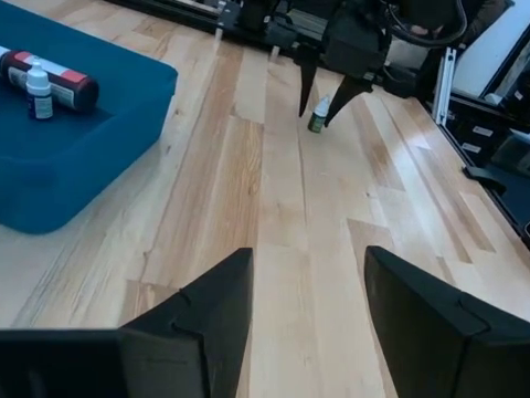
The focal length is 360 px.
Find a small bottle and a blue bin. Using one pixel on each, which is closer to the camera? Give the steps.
Small bottle: at (319, 114), depth: about 46.1 cm
Blue bin: at (23, 178), depth: about 19.3 cm
Comparison: 19.3 < 46.1
Closer: blue bin
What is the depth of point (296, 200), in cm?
34.9
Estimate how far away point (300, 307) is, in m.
0.26
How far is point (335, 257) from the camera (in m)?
0.30
